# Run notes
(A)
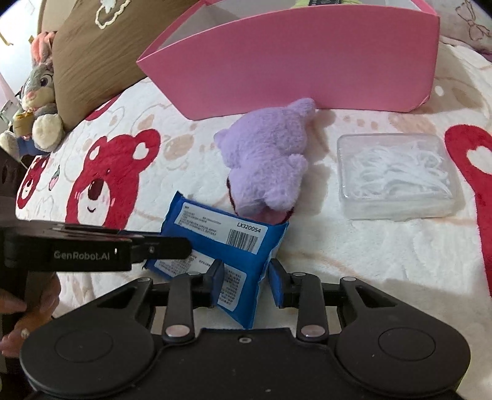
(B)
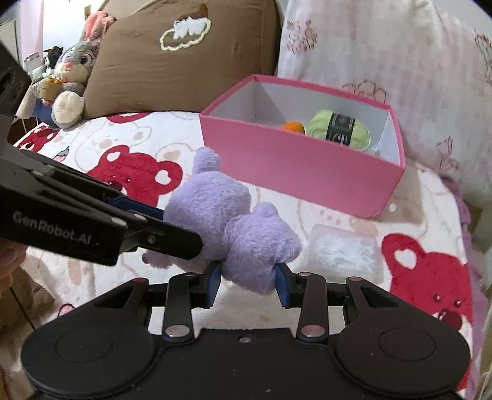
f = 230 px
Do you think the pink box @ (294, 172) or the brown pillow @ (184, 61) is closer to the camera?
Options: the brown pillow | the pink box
the pink box
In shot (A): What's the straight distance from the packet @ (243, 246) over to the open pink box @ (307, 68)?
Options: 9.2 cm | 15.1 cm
15.1 cm
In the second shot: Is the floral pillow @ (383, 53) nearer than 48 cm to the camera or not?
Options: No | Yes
Yes
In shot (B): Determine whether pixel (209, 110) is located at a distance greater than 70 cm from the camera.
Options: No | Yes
No
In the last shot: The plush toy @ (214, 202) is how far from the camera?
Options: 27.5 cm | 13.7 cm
13.7 cm
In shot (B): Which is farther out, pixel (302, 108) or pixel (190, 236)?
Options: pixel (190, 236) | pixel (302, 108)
pixel (302, 108)
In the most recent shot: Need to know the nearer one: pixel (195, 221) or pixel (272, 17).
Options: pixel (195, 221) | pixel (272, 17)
pixel (195, 221)
